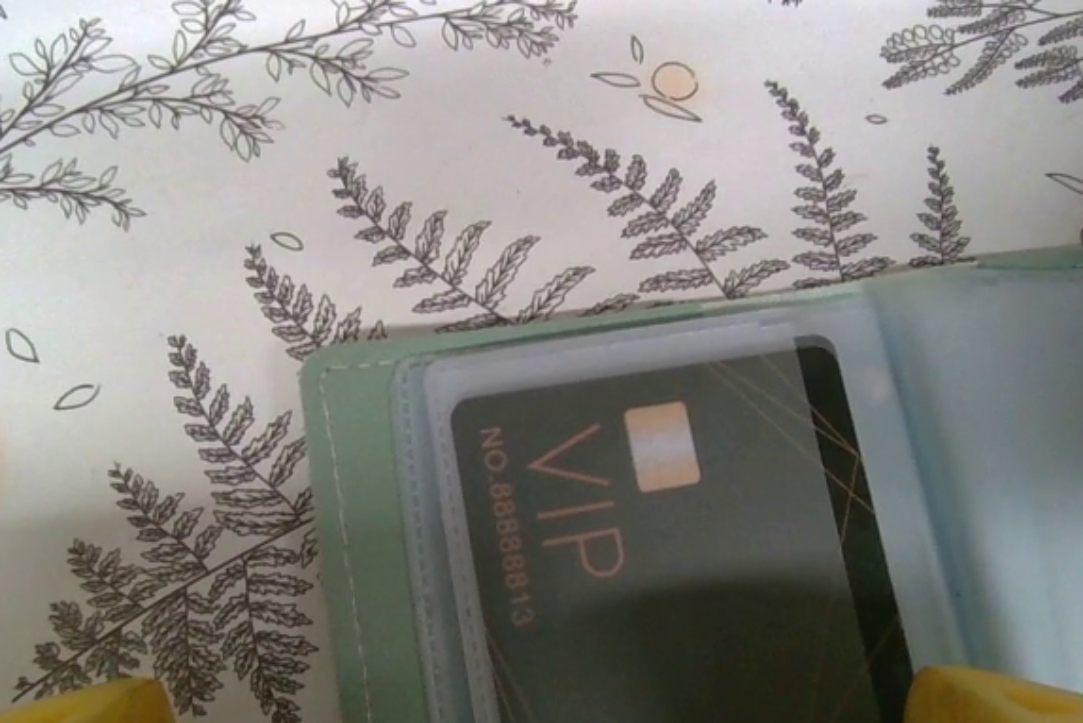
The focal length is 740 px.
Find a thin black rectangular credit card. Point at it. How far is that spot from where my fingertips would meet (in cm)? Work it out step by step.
Where the fingertips would meet: pixel (537, 708), depth ≈ 9.4 cm
Thin black rectangular credit card: pixel (699, 646), depth ≈ 9.3 cm
Forward = object depth − fingertip depth = 9.3 − 9.4 = -0.1 cm
Right of the fingertips ≈ 2.0 cm
Down from the fingertips ≈ -0.8 cm
Total distance = √(forward² + right² + down²) = √((-0.1)² + 2.0² + (-0.8)²) = 2.2 cm
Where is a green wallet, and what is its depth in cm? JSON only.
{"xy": [649, 559], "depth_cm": 9.4}
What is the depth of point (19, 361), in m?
0.11
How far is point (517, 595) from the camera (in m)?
0.09
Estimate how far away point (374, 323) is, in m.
0.11
